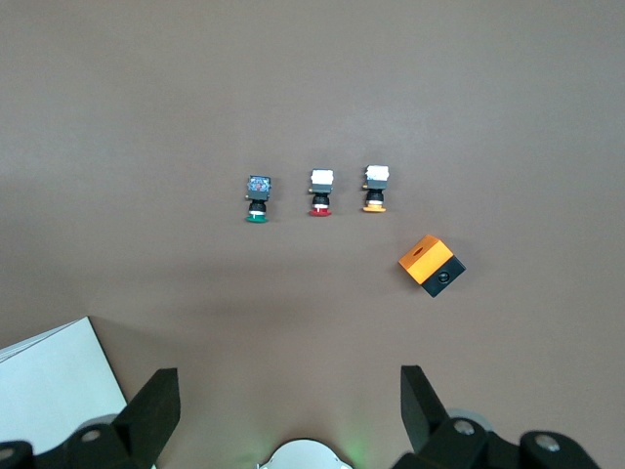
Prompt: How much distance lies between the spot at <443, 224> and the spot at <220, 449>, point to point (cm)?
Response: 61.2 centimetres

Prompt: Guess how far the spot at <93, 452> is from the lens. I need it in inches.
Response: 3.8 inches

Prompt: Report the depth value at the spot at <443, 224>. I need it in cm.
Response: 66.5 centimetres

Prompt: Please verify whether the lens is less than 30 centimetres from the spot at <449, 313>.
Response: nope

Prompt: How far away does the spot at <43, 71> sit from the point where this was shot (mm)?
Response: 651 millimetres

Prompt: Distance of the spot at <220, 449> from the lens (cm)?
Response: 74.1 centimetres

